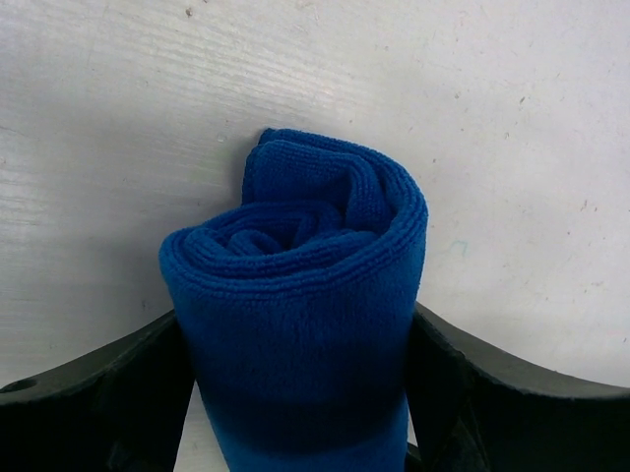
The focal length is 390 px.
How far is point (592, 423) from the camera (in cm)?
4.7
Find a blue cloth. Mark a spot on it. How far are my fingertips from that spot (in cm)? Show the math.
Where the fingertips would meet: at (300, 302), depth: about 14.8 cm
Blue cloth: at (293, 285), depth: about 8.4 cm
Ahead = object depth - fingertip depth = 8.4 - 14.8 = -6.4 cm
Right of the fingertips: about 0.2 cm
Down from the fingertips: about -1.4 cm
Total distance = sqrt(ahead^2 + right^2 + down^2) = sqrt((-6.4)^2 + 0.2^2 + (-1.4)^2) = 6.6 cm
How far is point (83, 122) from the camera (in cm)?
11.7
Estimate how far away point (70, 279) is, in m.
0.130
